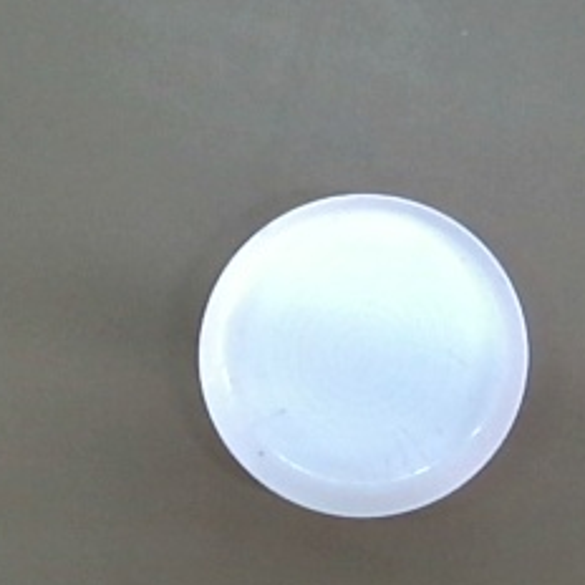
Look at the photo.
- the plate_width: 7in
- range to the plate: 22in
